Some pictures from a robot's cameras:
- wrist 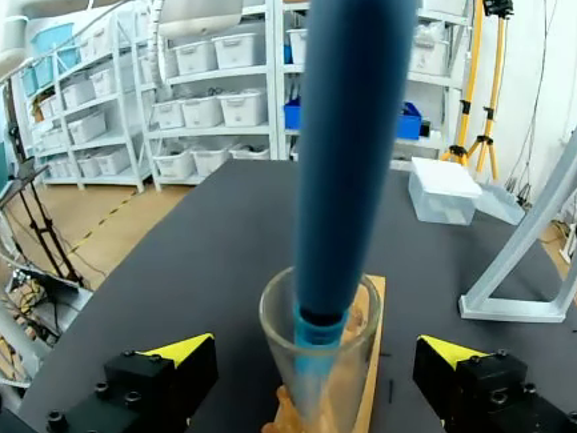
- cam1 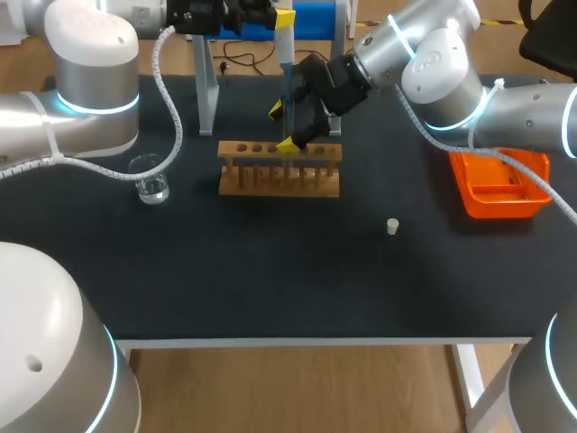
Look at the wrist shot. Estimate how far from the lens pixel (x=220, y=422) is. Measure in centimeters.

18.8

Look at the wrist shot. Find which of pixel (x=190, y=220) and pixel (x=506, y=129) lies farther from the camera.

pixel (x=506, y=129)

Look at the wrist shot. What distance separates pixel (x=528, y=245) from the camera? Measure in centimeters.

19.3

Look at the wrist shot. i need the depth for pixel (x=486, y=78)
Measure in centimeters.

157.7

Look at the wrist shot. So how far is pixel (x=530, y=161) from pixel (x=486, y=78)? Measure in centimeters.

88.5

